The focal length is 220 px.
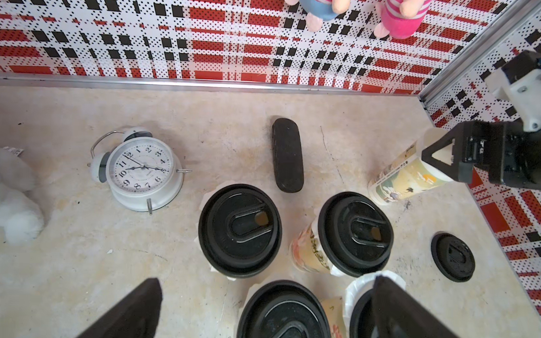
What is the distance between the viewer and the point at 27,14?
0.373m

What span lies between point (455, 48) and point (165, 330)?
2.879ft

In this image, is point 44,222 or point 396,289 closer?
point 396,289

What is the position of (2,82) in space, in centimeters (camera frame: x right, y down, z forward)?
(-51.7, -15.6, 41.5)

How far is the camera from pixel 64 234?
341mm

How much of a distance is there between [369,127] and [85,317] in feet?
2.158

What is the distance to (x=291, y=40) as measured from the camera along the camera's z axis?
52.2 centimetres

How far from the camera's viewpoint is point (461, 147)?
0.269 m

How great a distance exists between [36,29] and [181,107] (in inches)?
10.87

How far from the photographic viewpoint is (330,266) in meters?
0.252

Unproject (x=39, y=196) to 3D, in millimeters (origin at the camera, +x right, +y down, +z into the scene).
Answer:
(-373, 40, 353)

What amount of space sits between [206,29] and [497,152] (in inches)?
20.02

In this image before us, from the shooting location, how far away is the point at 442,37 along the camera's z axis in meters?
0.571

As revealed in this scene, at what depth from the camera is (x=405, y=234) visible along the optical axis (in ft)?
1.576

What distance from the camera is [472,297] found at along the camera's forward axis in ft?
1.502

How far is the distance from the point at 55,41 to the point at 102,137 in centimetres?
22.6

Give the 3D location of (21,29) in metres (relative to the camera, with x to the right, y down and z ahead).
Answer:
(-0.456, -0.238, 0.391)

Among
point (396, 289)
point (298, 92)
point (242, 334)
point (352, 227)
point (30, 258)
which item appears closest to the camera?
point (396, 289)

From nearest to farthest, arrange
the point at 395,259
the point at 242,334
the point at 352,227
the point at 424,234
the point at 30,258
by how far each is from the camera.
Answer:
the point at 242,334 < the point at 352,227 < the point at 30,258 < the point at 395,259 < the point at 424,234

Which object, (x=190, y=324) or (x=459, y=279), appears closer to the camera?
(x=190, y=324)

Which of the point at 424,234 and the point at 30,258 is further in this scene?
the point at 424,234

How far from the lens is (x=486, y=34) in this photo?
0.565m

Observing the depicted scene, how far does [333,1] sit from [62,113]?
51.7 cm
